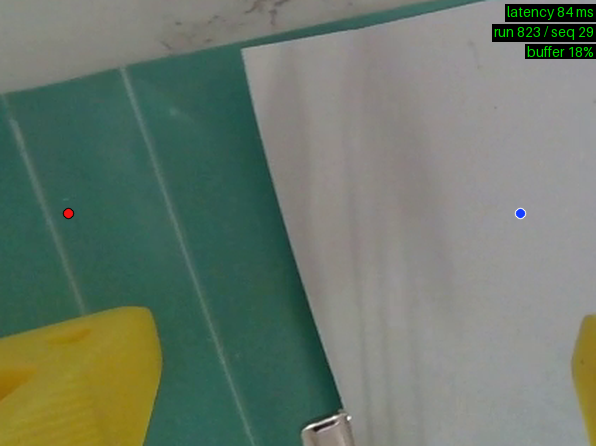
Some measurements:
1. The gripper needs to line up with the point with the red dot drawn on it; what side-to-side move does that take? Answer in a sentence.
Centering the tool tip on the point with the red dot drawn on it calls for a sideways translation of 54 millimetres to the left.
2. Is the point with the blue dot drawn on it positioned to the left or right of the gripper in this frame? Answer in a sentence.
To reach the point with the blue dot drawn on it, the hand has to go right.
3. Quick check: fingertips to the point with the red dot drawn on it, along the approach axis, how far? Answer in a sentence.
Moving straight along its axis, the tool tip reaches the level of the point with the red dot drawn on it after 13 millimetres.
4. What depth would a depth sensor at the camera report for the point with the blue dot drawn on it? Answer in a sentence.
From the lens, the point with the blue dot drawn on it is about 148 millimetres away.
